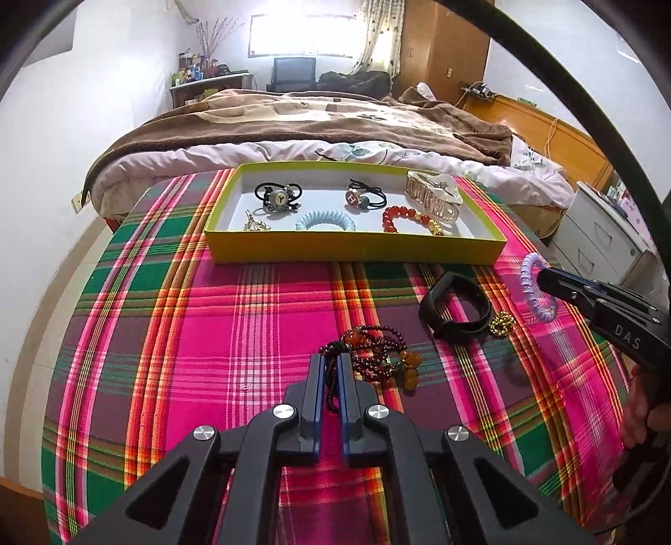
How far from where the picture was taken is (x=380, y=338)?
16.7 cm

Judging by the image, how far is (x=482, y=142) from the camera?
2.979 feet

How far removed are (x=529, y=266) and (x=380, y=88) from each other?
2.619m

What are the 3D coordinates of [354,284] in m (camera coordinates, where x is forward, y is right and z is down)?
(0.201, 0.017, -0.007)

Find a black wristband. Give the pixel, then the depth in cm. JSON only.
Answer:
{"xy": [456, 307], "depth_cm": 19.4}

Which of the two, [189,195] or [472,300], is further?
[189,195]

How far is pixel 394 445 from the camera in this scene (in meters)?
0.062

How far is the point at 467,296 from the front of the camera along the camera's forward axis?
202mm

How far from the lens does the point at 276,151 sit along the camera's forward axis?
0.556 metres

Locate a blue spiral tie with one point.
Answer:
[325, 218]

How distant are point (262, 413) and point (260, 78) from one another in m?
2.893

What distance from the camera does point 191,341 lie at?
153 millimetres

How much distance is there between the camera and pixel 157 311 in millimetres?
165

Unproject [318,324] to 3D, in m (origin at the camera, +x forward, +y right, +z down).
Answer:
(0.173, -0.010, 0.021)

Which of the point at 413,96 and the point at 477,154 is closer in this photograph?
the point at 477,154

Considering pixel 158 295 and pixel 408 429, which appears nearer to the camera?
pixel 408 429

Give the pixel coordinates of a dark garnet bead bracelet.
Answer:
(378, 352)

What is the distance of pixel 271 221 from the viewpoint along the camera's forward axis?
0.245m

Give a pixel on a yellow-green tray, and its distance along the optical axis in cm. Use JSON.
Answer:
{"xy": [356, 252], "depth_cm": 20.7}

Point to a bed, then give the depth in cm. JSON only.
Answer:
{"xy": [294, 126], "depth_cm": 68.3}

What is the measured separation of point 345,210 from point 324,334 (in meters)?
0.153

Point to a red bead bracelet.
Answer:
(409, 219)

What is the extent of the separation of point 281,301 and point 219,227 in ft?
0.313
